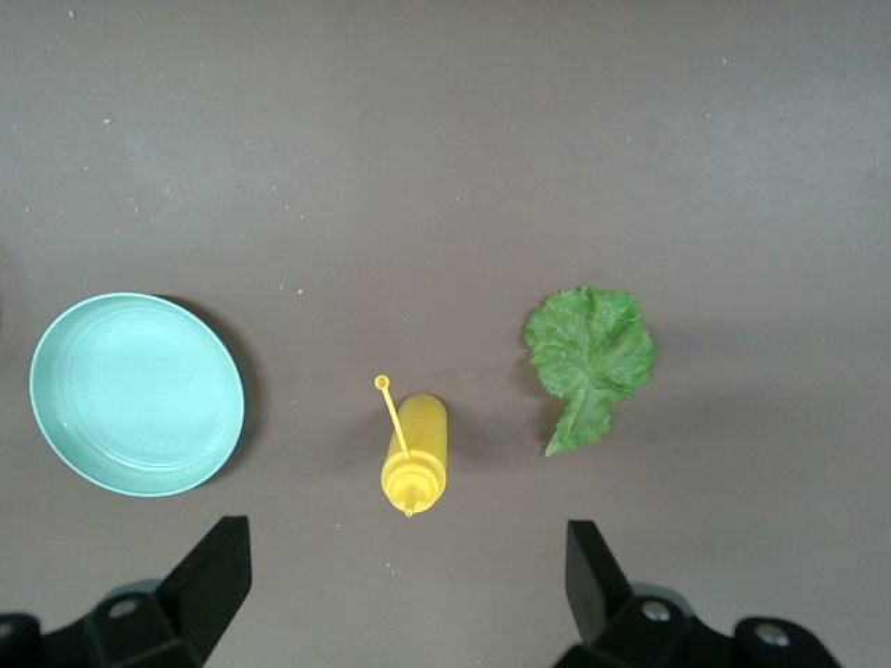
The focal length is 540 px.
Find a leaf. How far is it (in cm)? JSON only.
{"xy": [589, 341], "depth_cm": 50.1}
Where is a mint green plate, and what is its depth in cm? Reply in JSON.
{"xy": [137, 395], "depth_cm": 51.8}
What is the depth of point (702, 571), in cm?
55.9
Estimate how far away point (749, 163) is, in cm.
48.0
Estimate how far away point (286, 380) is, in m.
0.520
